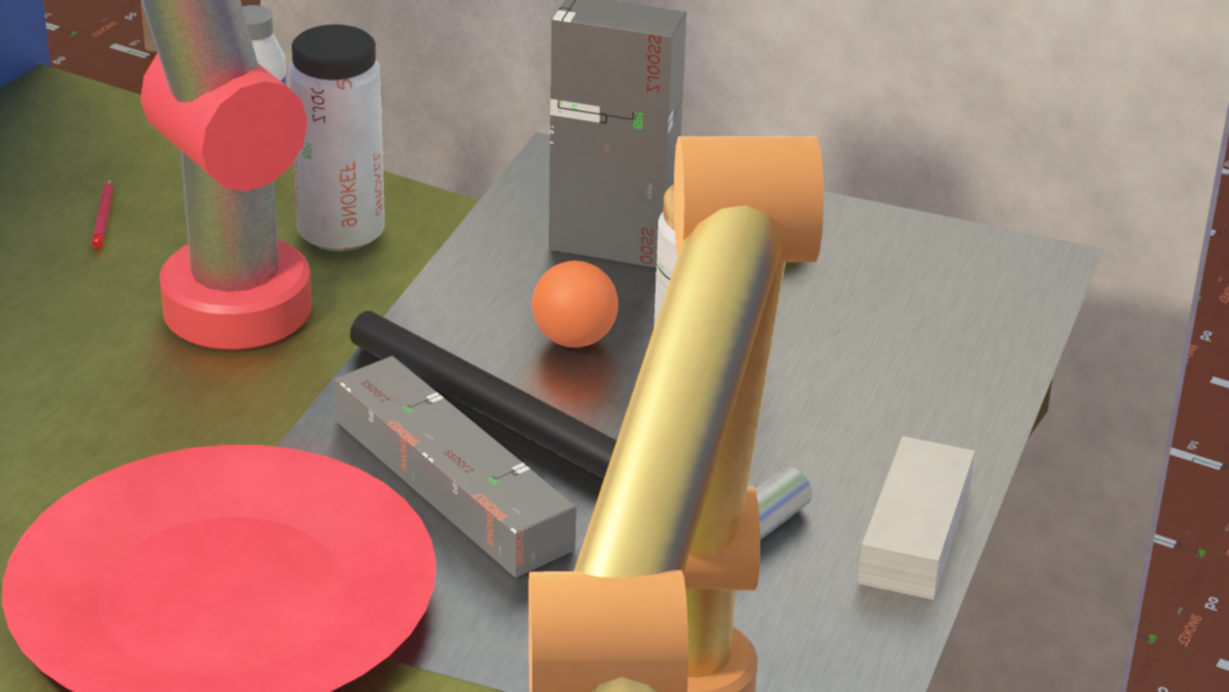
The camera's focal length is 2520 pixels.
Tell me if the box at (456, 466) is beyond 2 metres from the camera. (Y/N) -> N
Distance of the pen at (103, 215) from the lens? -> 1.78 metres
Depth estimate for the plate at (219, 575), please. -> 1.46 metres
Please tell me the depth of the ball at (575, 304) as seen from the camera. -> 1.63 metres
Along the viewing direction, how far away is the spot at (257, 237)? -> 1.64 metres
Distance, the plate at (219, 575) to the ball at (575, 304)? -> 0.31 metres
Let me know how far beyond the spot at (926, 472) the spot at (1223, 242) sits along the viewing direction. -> 1.56 metres
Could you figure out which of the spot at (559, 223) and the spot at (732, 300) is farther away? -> the spot at (559, 223)
